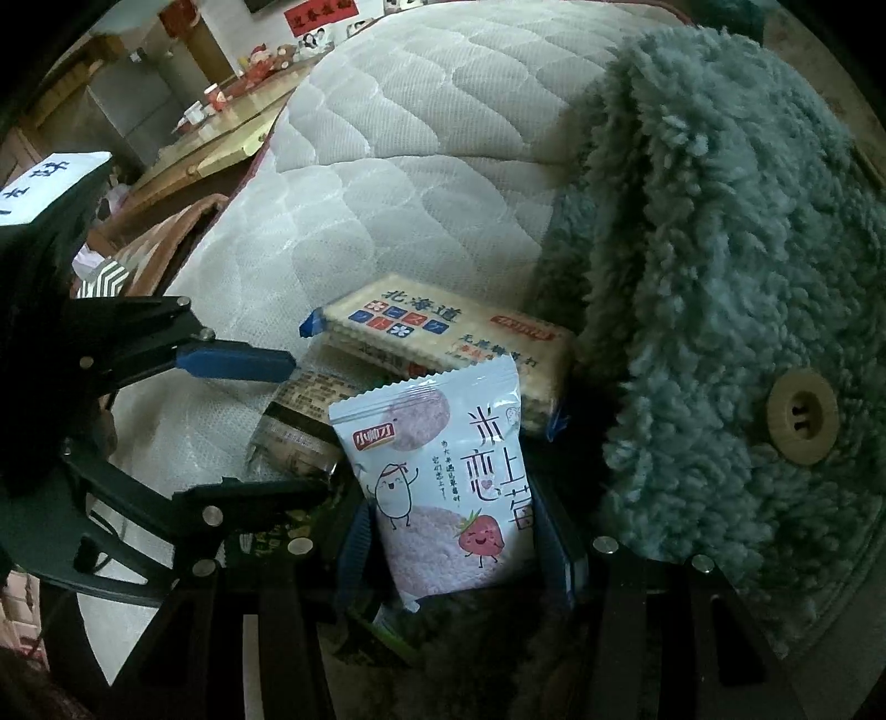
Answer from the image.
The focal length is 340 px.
1. Hey, quick question: would the pale blue rice-cracker pouch at <443, 477> be narrow enough for the gripper if the fingers open to 9 centimeters? Write 1 for yes and 0 for no.
1
2. Is the pale blue rice-cracker pouch at <443, 477> to the left or right of the teal fleece garment at <720, 277> in the image?
left
3. Would a robot that picked up the long cracker pack at <443, 338> and carried it to the teal fleece garment at <720, 277> need to move it farther from the camera or closer to the camera?
closer
4. Pretend the robot grabs the teal fleece garment at <720, 277> and brings it to the long cracker pack at <443, 338>. Does the gripper carry it left or right in the frame?
left
